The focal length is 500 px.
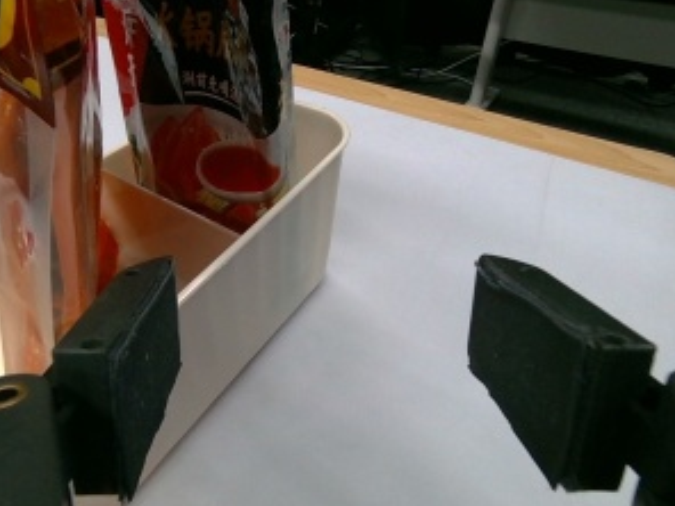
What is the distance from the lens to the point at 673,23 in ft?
4.647

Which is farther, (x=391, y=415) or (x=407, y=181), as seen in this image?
(x=407, y=181)

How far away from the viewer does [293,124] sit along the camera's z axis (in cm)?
19.0

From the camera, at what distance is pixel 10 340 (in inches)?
5.05

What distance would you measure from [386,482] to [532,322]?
148mm

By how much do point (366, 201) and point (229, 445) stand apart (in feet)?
0.601

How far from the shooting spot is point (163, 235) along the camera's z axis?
243mm

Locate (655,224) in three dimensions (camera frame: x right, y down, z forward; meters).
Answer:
(0.196, -0.018, 0.330)

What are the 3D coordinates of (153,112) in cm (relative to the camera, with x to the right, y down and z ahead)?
(-8.7, -6.6, 22.6)

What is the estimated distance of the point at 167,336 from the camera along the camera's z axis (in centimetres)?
8.8

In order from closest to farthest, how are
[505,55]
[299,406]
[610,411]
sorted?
1. [610,411]
2. [299,406]
3. [505,55]

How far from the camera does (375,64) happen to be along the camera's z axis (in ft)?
6.592

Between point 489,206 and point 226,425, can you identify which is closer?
point 226,425

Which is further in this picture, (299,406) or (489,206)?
(489,206)

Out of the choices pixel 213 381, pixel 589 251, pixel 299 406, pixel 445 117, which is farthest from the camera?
pixel 445 117

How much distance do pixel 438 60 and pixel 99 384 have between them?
2.155m

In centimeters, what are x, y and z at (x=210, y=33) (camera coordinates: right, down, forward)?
(-4.9, -8.5, 18.7)

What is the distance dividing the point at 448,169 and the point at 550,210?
0.237 ft

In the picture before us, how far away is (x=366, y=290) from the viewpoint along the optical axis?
27.8cm

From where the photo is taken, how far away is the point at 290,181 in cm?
19.8

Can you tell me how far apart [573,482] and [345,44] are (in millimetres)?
2241

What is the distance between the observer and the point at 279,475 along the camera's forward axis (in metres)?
0.203

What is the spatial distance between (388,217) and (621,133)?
65.65 inches
